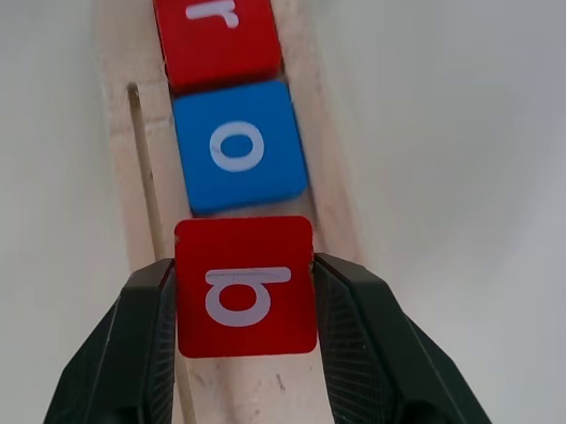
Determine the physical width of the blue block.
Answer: Around 32 millimetres.
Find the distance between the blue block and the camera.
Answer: Around 111 millimetres.
